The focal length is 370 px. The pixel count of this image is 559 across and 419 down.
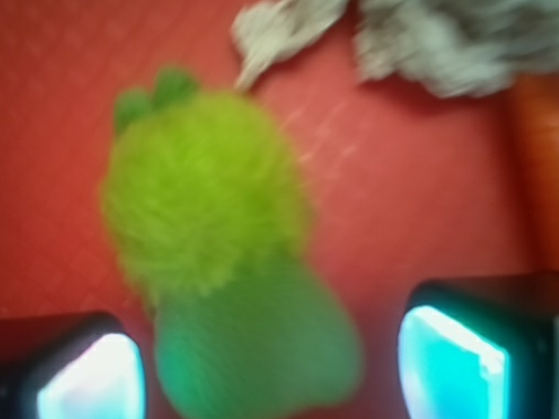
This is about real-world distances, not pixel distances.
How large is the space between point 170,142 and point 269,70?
40 mm

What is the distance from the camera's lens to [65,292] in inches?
3.40

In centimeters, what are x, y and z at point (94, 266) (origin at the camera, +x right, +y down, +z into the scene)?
(-4.5, 1.4, 8.7)

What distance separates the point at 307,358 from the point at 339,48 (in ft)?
0.25

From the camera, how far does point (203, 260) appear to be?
6.1 centimetres

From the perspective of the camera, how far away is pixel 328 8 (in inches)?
3.35

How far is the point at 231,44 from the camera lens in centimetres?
9.4

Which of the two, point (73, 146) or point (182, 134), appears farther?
point (73, 146)

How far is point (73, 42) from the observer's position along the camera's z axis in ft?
0.30

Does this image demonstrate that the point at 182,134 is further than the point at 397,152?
No

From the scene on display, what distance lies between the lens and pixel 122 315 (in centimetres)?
8.6

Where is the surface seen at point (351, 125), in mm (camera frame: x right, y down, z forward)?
(19, -22, 93)

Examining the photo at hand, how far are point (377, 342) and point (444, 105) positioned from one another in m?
0.06

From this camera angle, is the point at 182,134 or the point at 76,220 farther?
the point at 76,220

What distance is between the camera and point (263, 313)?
0.06m

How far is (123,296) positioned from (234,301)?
0.04 metres

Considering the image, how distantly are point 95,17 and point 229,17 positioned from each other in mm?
36

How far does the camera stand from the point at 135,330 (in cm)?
8.6

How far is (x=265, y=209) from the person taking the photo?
0.210 feet

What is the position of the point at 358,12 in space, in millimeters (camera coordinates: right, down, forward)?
(21, -51, 93)

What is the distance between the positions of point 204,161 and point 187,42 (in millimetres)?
48
